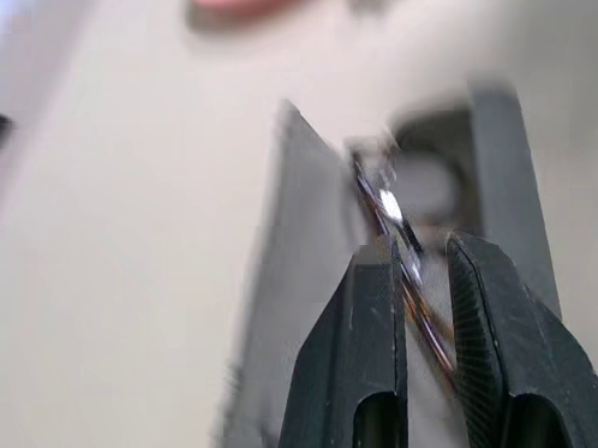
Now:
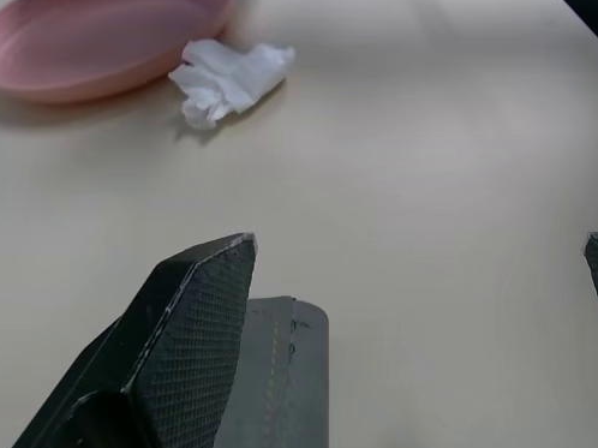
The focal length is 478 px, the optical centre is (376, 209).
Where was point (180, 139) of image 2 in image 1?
[357, 9]
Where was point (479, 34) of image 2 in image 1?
out of view
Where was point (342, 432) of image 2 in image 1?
[553, 181]
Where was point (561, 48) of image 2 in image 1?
out of view
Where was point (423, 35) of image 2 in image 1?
out of view
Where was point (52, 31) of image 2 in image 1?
out of view
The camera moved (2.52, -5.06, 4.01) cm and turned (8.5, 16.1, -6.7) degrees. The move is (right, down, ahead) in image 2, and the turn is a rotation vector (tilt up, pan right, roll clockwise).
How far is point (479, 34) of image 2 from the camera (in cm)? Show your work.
In image 1: out of view, so can't triangulate
Estimated depth: about 31.8 cm
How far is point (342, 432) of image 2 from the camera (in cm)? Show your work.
In image 1: (553, 181)
Lens distortion: small
With the camera's turn undone = (553, 181) rotated by (-8.5, -16.1, 6.7) degrees = (410, 264)
Shift in y = 264 - 432 = -168 px
Pixels from centre = 264 - 209 = 55 px
Depth = (focal length * move down - pixels from centre * move ahead) / shift = (478 * (-5.06) - 55 * 4.01) / (-168) = (-2418.68 - 220.55) / (-168) = -2639.23 / (-168) = 15.7 cm
